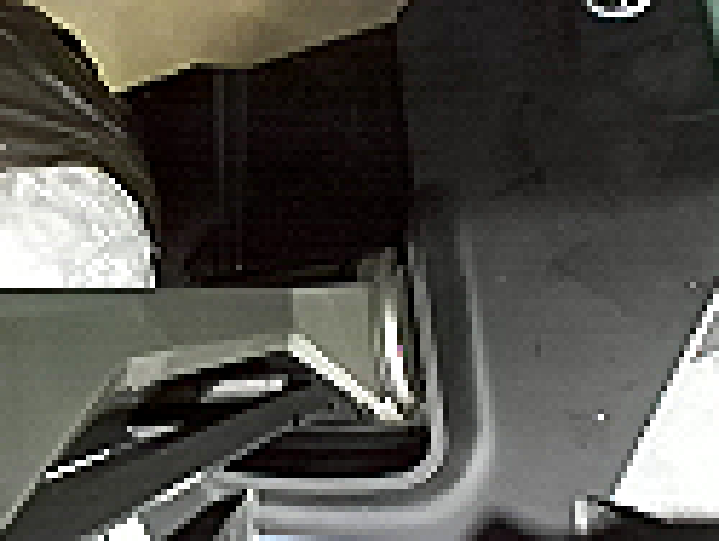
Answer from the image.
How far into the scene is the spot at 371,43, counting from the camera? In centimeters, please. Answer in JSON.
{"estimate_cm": 49.7}

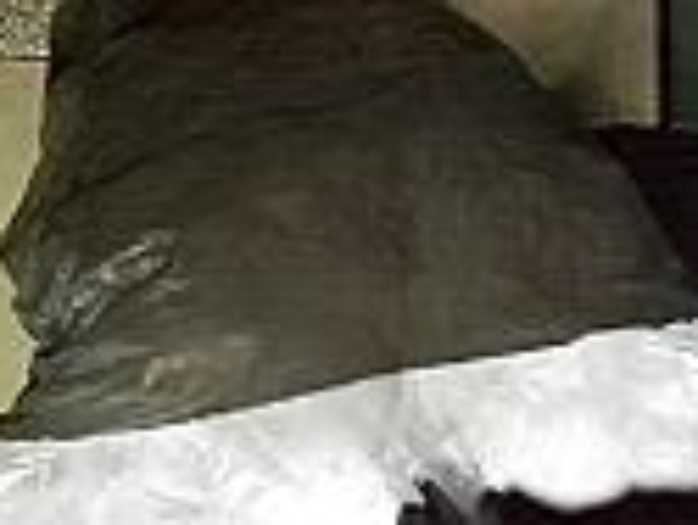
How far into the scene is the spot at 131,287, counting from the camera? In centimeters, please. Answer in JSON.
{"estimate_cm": 16.5}

